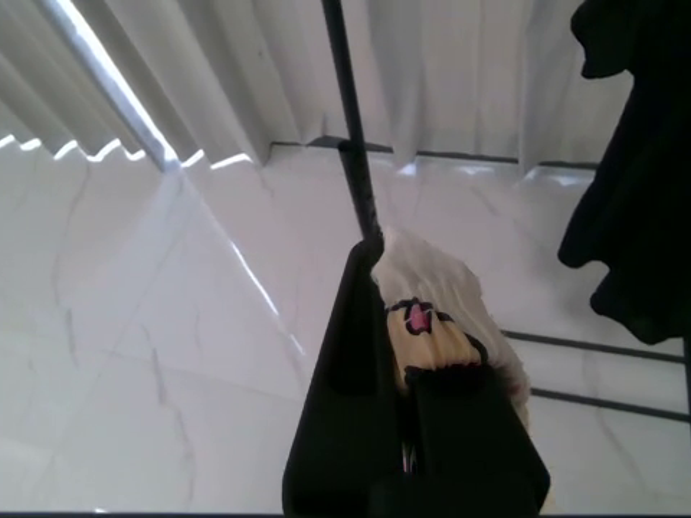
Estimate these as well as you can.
Camera distance of the spot at pixel (285,262)? A rough figure will do. Use a full sentence.
=> The spot at pixel (285,262) has a depth from the camera of 1.5 meters.
Is the spot at pixel (455,232) at less than 0.7 meters from the camera? Reply YES or NO.
=> NO
Tell me how far it is between the spot at pixel (478,100) and the spot at pixel (547,209). A rough figure will do. Use a full sentence.
=> Measured point to point, the spot at pixel (478,100) and the spot at pixel (547,209) are 0.4 meters apart.
Depth estimate for the spot at pixel (241,422), please. A rough figure will do. Use a full sentence.
=> In camera coordinates, the spot at pixel (241,422) has a depth of 1.2 meters.
What's the depth to the spot at pixel (69,196)? A rough figure will do. Use a full sentence.
=> The spot at pixel (69,196) appears at a camera distance of 1.8 meters.
